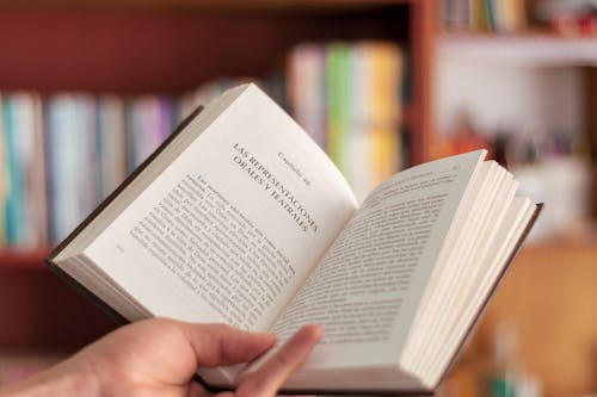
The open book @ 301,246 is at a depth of 75 centimeters.
